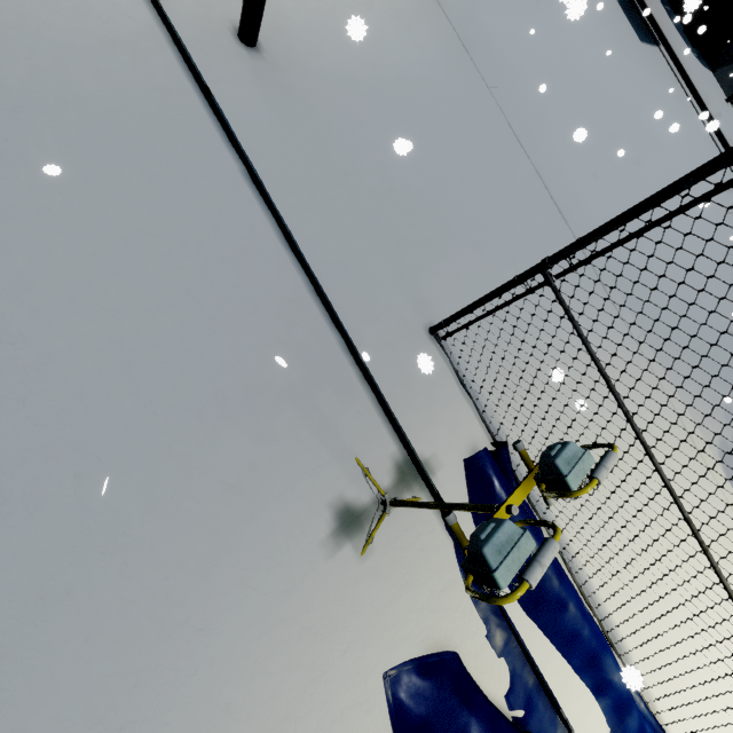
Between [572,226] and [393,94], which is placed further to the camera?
[572,226]

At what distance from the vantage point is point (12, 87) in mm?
2852

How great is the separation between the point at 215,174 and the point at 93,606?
3.52 meters

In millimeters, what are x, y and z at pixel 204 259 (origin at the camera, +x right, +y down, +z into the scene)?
(-1414, -934, 3197)

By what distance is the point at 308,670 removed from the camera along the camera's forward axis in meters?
2.69

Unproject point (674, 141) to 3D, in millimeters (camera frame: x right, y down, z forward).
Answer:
(10115, -7402, 12055)

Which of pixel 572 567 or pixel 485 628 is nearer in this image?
pixel 485 628

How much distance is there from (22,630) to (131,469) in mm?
965

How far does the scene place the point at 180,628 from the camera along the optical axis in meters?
2.40

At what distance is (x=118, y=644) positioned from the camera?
2.24 meters

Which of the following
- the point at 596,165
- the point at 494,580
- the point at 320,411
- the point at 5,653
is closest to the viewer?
the point at 494,580

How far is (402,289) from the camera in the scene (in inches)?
158

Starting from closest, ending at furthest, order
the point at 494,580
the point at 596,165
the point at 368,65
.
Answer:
1. the point at 494,580
2. the point at 368,65
3. the point at 596,165

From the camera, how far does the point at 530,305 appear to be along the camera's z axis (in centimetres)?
507

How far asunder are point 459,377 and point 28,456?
361 centimetres

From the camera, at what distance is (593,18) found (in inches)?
459

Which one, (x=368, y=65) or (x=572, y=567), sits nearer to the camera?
(x=572, y=567)

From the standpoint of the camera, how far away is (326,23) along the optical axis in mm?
4719

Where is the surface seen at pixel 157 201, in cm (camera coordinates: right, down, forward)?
(-179, -142, 314)

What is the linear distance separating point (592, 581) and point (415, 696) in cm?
248

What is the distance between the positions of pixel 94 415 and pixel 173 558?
3.66ft

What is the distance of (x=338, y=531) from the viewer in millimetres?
3072

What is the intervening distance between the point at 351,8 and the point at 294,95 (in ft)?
7.44
